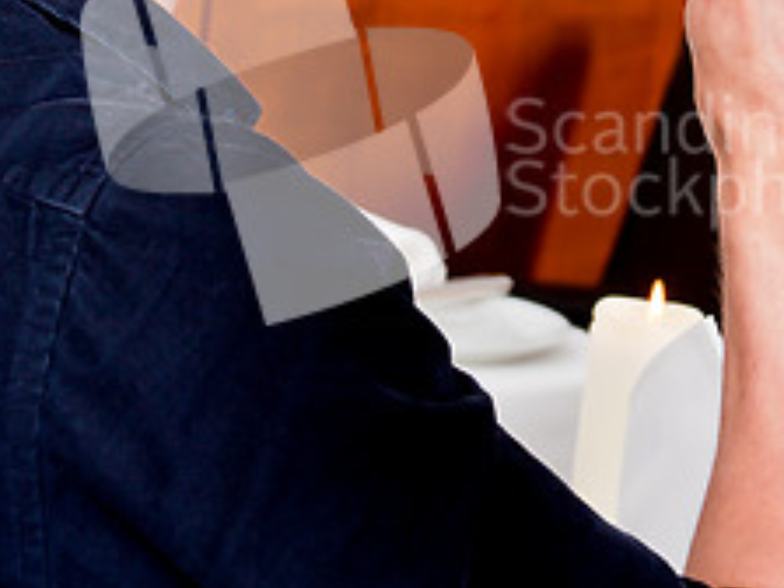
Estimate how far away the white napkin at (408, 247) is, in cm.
165.3
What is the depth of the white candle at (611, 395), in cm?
113.9
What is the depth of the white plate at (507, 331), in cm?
154.0
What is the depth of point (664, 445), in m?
1.17
